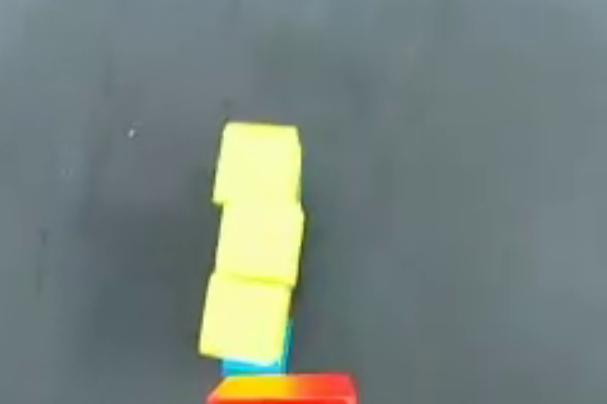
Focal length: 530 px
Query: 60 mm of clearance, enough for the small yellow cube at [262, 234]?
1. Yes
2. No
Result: 1. Yes
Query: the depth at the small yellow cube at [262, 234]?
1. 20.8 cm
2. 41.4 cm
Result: 1. 20.8 cm
